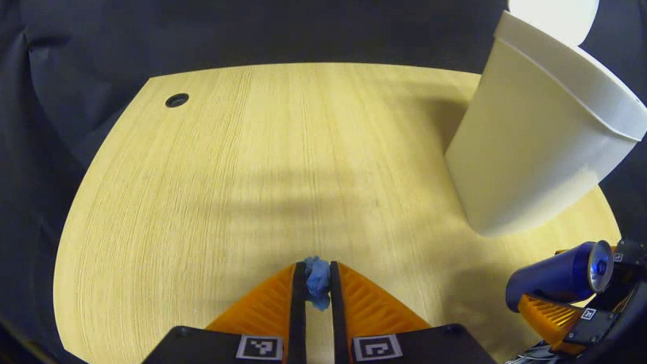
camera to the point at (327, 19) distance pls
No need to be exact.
around 41 centimeters
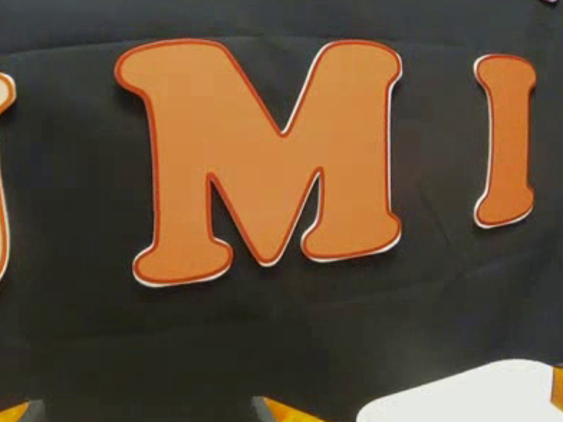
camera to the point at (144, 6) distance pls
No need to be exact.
around 45 centimeters
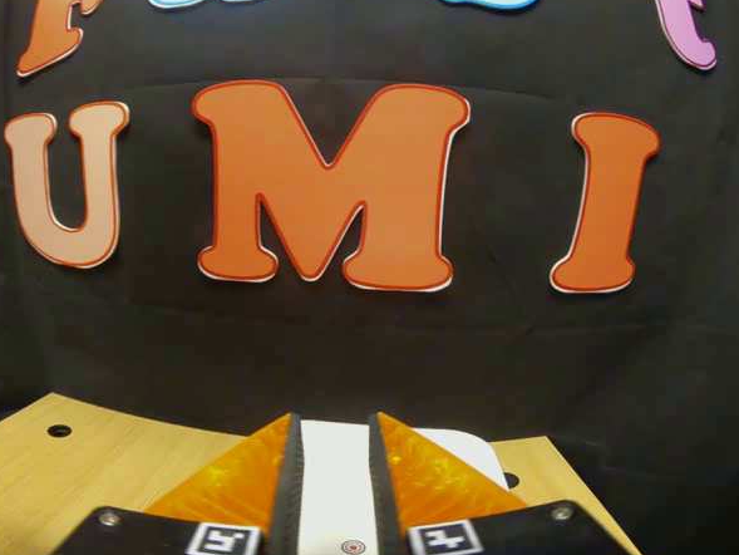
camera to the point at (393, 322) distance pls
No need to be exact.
around 55 centimeters
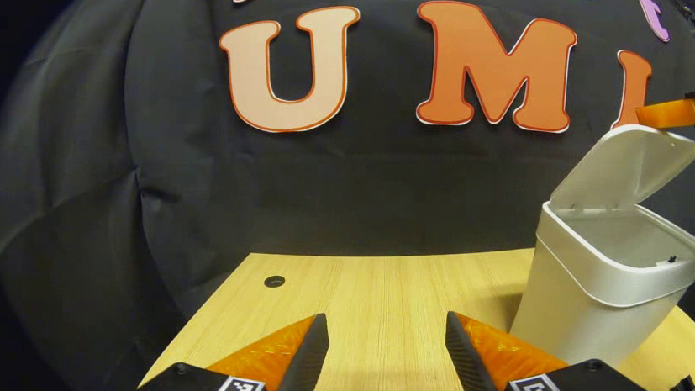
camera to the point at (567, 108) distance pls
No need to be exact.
around 42 centimeters
